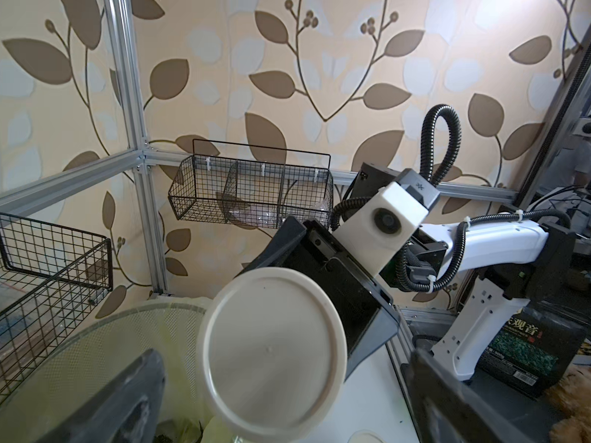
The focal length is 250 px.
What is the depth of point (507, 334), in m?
0.61
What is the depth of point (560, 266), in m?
0.38
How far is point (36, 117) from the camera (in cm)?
39.6
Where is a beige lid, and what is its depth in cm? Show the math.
Position in the image: (271, 336)
Endpoints: (198, 359), (346, 352)
Size in pixels = sqrt((346 - 198)^2 + (359 - 352)^2) = 148 px
Physical size: about 7.6 cm
Depth = focal length * physical size / size in pixels = 250 * 7.6 / 148 = 12.8 cm
